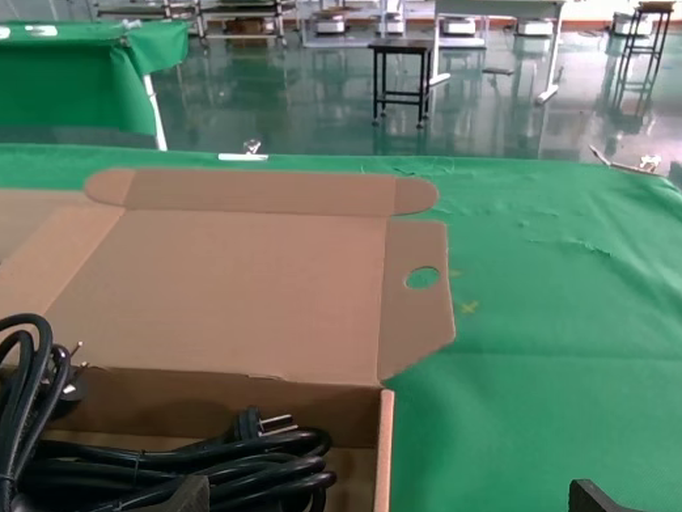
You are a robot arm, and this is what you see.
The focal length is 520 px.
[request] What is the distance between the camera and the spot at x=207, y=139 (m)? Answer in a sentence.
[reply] The spot at x=207, y=139 lies at roughly 2.95 m from the camera.
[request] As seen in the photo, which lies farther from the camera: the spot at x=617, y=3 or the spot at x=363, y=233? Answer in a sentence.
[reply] Of the two, the spot at x=617, y=3 and the spot at x=363, y=233, the farther is the spot at x=617, y=3.
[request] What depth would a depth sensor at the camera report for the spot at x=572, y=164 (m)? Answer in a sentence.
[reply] The camera depth at the spot at x=572, y=164 is 0.69 m.
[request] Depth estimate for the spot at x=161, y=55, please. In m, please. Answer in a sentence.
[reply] The camera's distance to the spot at x=161, y=55 comes out to 1.96 m.
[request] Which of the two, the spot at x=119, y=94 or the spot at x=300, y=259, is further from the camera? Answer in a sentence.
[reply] For the spot at x=119, y=94 versus the spot at x=300, y=259, the deeper object is the spot at x=119, y=94.
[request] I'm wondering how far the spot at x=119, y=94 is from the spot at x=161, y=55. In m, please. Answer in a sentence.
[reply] The direct distance between the spot at x=161, y=55 and the spot at x=119, y=94 works out to 0.24 m.
